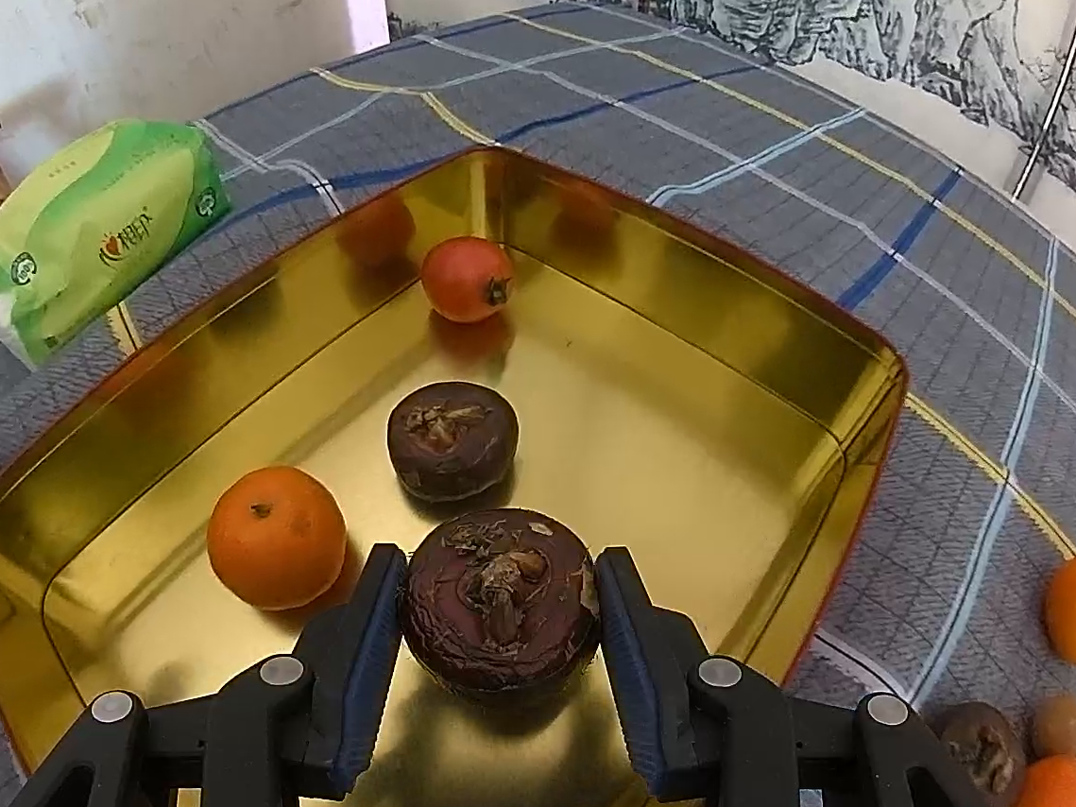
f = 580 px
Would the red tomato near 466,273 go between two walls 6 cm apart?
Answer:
Yes.
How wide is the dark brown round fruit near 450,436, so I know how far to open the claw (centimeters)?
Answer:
3.7
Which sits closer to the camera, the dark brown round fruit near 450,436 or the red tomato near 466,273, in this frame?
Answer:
dark brown round fruit
